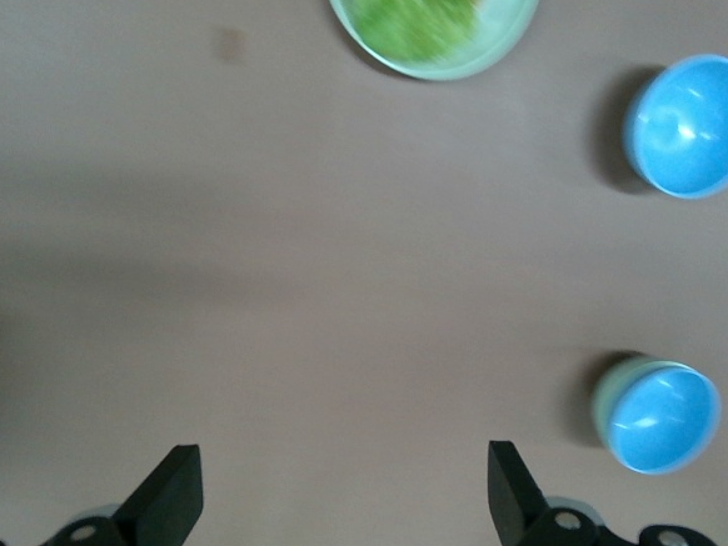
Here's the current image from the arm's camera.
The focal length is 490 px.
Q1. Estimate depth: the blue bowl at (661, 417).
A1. ~58.3 centimeters

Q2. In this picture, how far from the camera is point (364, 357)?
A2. ~55.1 centimeters

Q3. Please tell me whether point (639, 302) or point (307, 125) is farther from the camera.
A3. point (639, 302)

